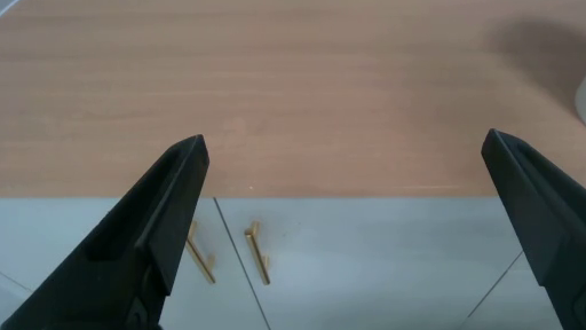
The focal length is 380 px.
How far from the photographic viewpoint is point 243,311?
76.7cm

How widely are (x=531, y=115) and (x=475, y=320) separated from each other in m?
0.532

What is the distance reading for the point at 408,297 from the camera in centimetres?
66.6

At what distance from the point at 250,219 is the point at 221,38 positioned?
0.280 metres

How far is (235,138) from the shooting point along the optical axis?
41.4cm

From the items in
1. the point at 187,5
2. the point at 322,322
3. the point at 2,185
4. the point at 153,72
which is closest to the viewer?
the point at 2,185

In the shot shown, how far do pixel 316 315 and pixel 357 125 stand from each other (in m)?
0.519

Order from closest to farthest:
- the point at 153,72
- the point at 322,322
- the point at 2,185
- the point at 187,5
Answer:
the point at 2,185 < the point at 153,72 < the point at 187,5 < the point at 322,322

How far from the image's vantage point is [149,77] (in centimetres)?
49.5

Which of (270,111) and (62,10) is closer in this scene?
(270,111)

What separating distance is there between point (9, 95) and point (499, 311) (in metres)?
0.863

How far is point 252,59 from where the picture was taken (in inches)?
20.07

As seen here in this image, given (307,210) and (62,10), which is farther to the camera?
(62,10)

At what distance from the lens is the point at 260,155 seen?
0.395 metres

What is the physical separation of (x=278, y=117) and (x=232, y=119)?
0.053 meters

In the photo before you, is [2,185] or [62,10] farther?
[62,10]

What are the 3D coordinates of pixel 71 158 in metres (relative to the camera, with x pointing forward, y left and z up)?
(0.414, 0.237, 0.007)

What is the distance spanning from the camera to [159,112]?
0.449 meters

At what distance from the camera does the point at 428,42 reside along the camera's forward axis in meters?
0.518

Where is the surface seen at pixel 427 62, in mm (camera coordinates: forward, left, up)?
(487, -182, 138)

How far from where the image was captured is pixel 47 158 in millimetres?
417

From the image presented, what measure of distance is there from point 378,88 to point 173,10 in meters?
0.368

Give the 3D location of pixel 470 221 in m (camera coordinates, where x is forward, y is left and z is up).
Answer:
(0.418, -0.208, -0.066)
